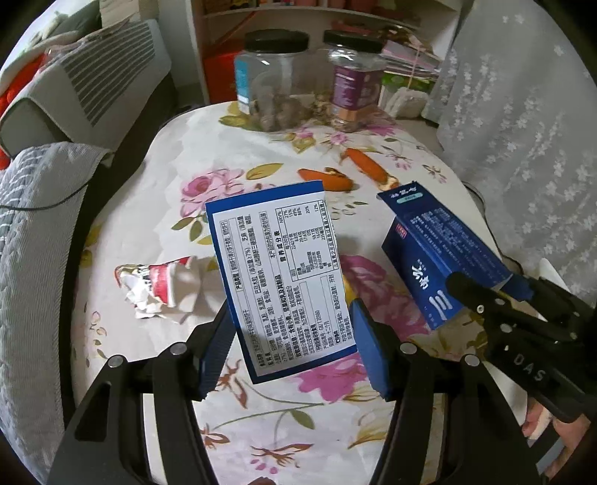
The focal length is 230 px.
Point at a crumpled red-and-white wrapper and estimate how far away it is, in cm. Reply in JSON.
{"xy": [161, 287], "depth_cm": 16.4}
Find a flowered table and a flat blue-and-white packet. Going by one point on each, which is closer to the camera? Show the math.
Flowered table: pixel (156, 208), depth: about 26.6 cm
Flat blue-and-white packet: pixel (280, 276), depth: about 10.3 cm
Compare the depths: 10.3 < 26.6
Answer: flat blue-and-white packet
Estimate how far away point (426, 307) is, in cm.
19.4
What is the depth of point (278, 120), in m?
0.326
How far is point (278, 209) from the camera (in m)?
0.103
